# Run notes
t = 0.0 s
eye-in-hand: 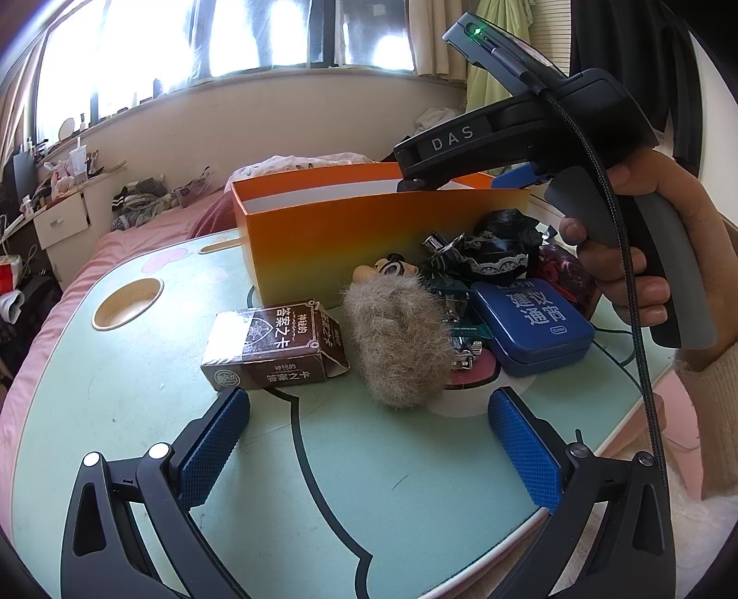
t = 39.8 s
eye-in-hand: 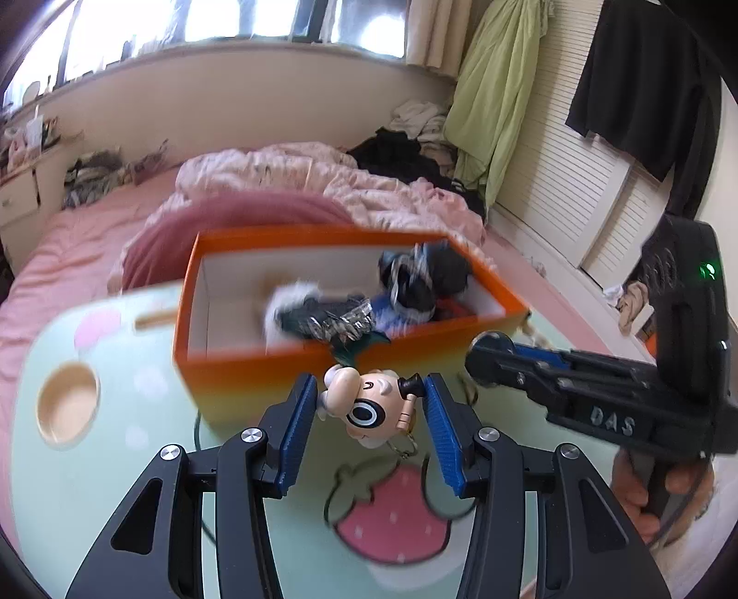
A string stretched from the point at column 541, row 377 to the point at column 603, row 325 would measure 91.9 centimetres.
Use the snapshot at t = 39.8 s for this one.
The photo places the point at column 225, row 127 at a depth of 84.8 centimetres.
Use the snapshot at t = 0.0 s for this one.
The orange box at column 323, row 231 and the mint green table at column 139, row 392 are 13.5 centimetres apart.
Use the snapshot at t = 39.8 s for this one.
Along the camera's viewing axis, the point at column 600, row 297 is 70.6 centimetres out.
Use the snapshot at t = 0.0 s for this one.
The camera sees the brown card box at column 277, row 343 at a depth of 12.5 centimetres.
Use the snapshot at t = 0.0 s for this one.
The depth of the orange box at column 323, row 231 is 14.7 centimetres.
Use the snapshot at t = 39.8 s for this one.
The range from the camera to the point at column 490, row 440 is 7.4 centimetres.
